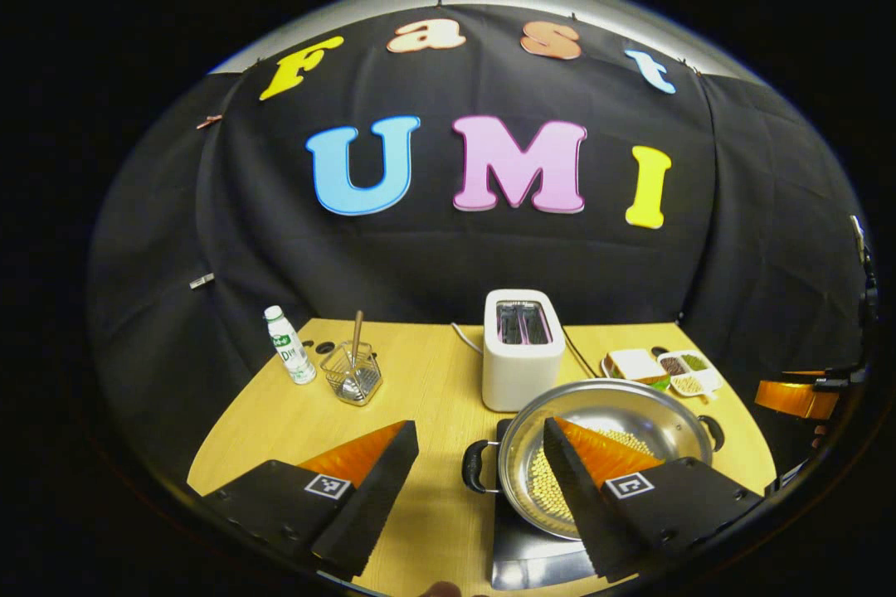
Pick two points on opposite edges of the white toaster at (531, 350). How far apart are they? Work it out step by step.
Actual span: about 11.4 cm
Edge pixels: (483, 349), (564, 352)
Span in the image = sqrt((564 - 483)^2 + (352 - 349)^2) = 81 px
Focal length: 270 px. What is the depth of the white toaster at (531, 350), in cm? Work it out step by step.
Distance = focal length * actual span / span in the image = 270 * 11.4 / 81 = 38.0 cm
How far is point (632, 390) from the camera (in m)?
0.315
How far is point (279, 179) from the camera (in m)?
0.545
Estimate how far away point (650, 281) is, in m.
0.800
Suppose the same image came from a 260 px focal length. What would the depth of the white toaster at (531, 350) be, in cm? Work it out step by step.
Distance = focal length * actual span / span in the image = 260 * 11.4 / 81 = 36.6 cm
